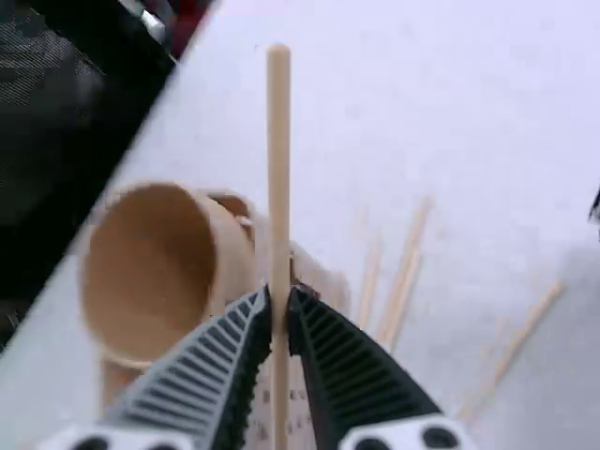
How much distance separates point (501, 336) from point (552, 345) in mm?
30

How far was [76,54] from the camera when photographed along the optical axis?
0.540 m

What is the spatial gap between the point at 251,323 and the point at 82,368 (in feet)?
1.224

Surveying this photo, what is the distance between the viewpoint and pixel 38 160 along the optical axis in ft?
1.796

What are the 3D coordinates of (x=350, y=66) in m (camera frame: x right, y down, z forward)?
(0.046, -0.147, 0.390)

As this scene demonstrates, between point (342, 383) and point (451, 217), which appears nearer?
point (342, 383)

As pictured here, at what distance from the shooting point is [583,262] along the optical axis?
28.2cm

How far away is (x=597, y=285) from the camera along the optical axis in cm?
27.4

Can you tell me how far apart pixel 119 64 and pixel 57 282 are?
1.004 ft

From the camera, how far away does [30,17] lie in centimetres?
47.5

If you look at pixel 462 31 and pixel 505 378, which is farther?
pixel 462 31

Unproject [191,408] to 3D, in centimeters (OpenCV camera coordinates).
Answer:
(-2.2, 3.6, 8.5)

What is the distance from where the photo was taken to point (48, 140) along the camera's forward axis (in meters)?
0.544

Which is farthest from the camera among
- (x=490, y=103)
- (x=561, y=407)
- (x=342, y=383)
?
(x=490, y=103)

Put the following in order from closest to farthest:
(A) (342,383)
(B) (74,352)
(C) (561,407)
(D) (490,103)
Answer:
1. (A) (342,383)
2. (C) (561,407)
3. (D) (490,103)
4. (B) (74,352)

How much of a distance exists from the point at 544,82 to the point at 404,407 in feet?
1.053

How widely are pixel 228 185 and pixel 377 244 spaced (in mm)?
157

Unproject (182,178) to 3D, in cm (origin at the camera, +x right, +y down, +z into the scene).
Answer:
(-12.0, -4.9, 43.2)

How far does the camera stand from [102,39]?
0.548 m

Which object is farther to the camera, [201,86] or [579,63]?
[201,86]

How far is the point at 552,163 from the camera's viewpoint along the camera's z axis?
306 millimetres

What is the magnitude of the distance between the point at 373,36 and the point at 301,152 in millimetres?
125

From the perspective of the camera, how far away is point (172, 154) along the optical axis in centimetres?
44.8
